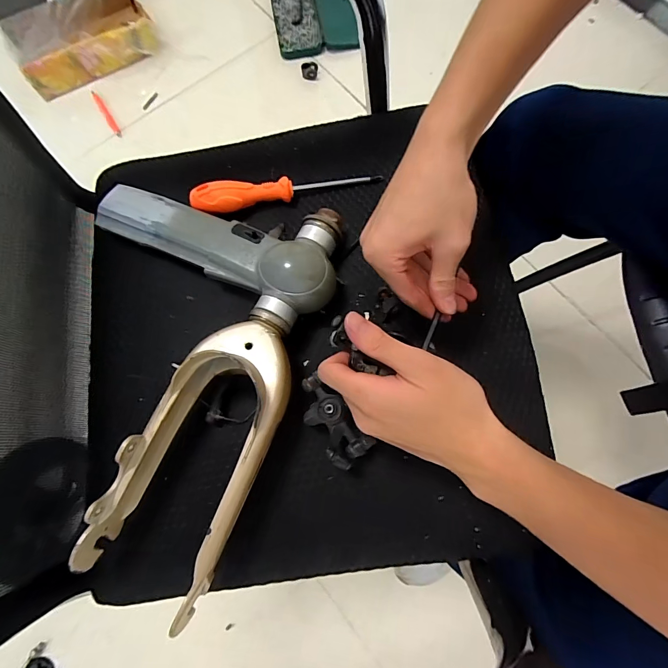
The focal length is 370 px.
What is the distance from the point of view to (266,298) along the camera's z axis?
0.337 metres

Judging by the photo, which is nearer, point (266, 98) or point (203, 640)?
point (203, 640)

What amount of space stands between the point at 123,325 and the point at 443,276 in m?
0.327

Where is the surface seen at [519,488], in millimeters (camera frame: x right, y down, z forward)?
(116, 96, 231)

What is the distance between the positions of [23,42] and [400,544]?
4.705 feet

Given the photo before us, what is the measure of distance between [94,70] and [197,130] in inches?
13.00

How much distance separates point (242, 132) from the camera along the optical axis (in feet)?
3.332

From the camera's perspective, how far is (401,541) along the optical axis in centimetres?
32.4

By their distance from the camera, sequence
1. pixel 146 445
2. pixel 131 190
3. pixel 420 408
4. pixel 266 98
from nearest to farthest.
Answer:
pixel 420 408
pixel 146 445
pixel 131 190
pixel 266 98

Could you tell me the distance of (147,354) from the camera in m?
0.381

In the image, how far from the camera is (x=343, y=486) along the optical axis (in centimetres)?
33.5

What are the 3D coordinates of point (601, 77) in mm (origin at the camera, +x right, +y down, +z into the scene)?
(740, -711, 1029)

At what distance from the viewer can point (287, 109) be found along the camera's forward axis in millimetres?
1033

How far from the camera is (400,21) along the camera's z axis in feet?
3.616

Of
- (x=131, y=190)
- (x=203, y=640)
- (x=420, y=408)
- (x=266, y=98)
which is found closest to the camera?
(x=420, y=408)

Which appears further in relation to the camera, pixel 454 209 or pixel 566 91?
pixel 566 91

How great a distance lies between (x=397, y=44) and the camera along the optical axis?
1.123m

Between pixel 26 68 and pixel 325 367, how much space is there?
122.9 cm

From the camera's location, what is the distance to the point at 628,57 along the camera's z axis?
1002 mm

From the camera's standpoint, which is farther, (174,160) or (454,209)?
(174,160)

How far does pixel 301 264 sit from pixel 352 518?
0.763 ft

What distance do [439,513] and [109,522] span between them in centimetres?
27.5

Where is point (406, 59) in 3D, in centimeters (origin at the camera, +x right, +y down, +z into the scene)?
(22.3, -84.7, 114.7)
